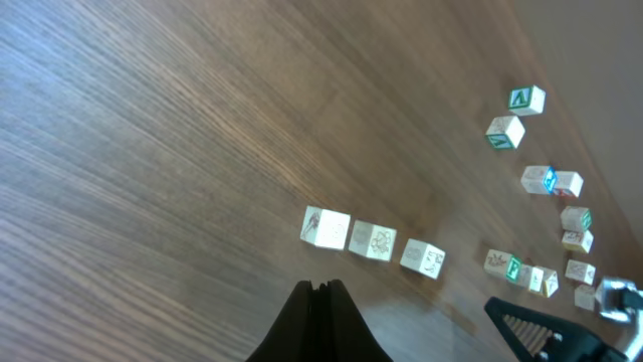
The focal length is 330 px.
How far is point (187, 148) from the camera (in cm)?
24.0
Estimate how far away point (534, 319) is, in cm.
30.3
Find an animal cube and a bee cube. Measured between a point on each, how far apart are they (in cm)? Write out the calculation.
Animal cube: at (325, 229), depth ≈ 26.7 cm
Bee cube: at (372, 242), depth ≈ 29.3 cm
Difference in the image plane ≈ 4.5 cm
Depth difference = 29.3 − 26.7 = 2.6 cm
Distance = √(difference in the image plane² + depth difference²) = √(4.5² + 2.6²) = 5.2 cm
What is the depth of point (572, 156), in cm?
53.6
